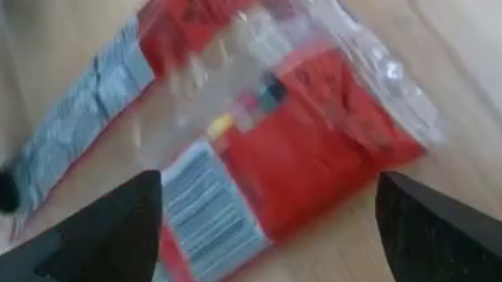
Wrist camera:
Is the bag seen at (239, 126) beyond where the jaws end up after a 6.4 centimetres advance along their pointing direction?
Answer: No
